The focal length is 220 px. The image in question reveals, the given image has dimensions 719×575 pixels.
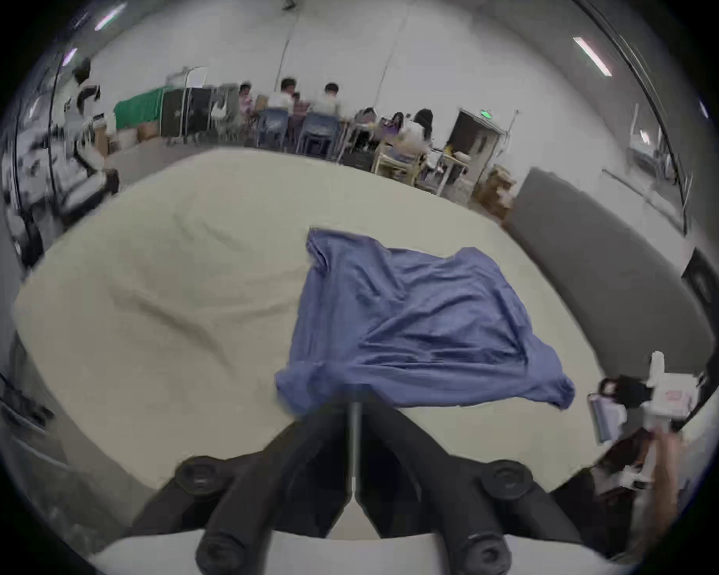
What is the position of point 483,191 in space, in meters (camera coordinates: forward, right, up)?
(4.988, 3.330, 2.592)

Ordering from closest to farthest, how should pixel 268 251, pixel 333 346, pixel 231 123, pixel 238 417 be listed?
pixel 238 417
pixel 333 346
pixel 268 251
pixel 231 123

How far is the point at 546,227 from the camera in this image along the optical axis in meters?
0.907

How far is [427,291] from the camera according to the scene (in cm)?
48.2

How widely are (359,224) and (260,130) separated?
137.42 inches

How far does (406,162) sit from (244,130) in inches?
110.68

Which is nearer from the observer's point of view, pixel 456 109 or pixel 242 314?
pixel 242 314

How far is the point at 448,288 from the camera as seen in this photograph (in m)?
0.514

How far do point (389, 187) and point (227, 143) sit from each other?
353.6cm

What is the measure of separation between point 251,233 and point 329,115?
2.832 m

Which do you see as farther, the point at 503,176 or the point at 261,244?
the point at 503,176

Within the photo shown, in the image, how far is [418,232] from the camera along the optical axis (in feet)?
2.549

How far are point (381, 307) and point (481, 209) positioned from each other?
5.906 meters

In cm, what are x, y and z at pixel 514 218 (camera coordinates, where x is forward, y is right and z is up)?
(118.8, 102.7, 46.0)

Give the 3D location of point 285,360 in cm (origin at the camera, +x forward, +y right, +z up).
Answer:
(28.7, -10.3, -10.2)

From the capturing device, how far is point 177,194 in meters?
0.518

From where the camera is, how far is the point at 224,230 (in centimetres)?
45.4

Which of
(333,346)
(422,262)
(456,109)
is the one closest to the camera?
(333,346)

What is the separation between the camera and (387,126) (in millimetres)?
2808

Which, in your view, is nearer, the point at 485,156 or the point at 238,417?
the point at 238,417

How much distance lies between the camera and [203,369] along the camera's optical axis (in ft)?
0.759

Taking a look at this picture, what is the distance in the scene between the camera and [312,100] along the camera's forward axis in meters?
2.235

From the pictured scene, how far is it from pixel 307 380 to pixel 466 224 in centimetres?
121.5
